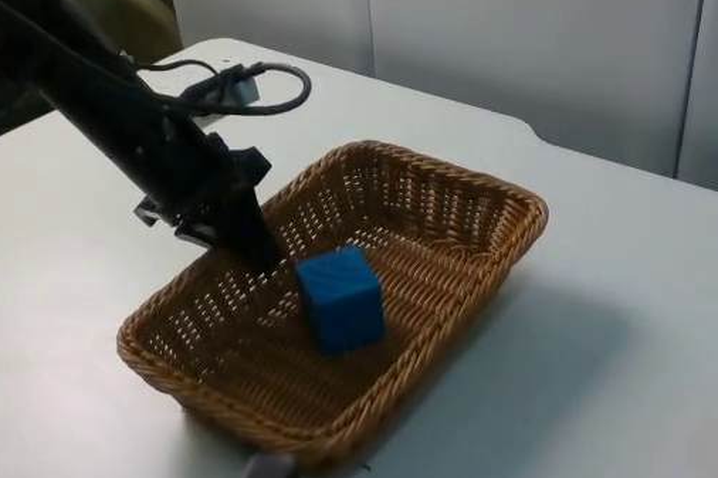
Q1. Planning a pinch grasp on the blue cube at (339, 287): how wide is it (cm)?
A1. roughly 5.5 cm

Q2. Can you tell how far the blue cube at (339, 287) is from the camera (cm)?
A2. It's about 61.4 cm away.

